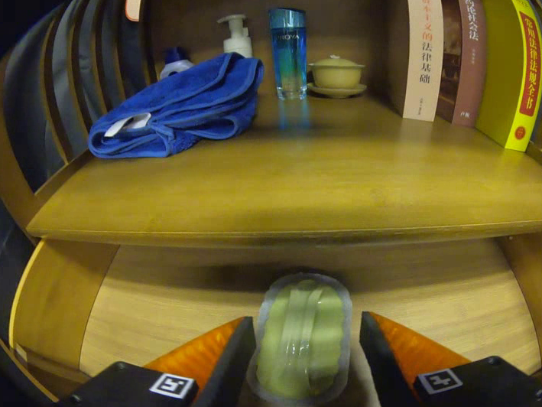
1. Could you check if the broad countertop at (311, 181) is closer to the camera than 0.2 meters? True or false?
True
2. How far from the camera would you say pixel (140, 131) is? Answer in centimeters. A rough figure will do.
About 21 centimeters from the camera.
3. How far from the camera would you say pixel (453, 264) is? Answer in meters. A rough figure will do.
It's about 0.21 meters away.
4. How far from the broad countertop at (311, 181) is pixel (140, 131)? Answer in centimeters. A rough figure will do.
Close to 18 centimeters.
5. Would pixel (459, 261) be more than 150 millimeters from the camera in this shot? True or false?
True
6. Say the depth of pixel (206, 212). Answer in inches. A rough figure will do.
6 inches, roughly.
